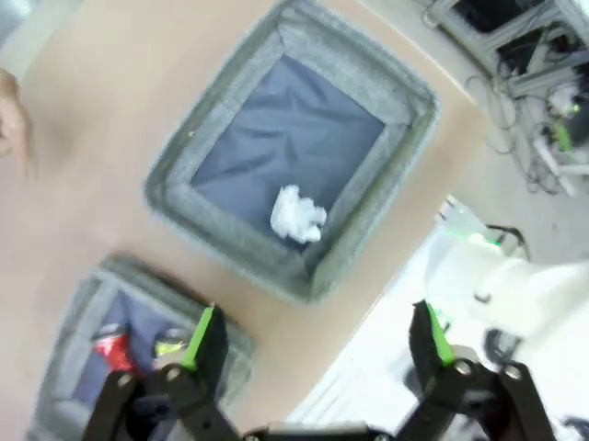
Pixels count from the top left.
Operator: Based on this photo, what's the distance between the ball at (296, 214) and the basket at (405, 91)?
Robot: They're about 202 millimeters apart.
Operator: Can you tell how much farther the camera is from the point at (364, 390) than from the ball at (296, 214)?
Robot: 227 millimeters, approximately.
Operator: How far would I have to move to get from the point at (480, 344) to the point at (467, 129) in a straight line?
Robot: I get 480 millimeters.
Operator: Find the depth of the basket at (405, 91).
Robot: I'd estimate 373 millimeters.
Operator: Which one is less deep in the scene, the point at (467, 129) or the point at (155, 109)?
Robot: The point at (155, 109).
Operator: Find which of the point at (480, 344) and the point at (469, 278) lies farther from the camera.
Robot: the point at (480, 344)
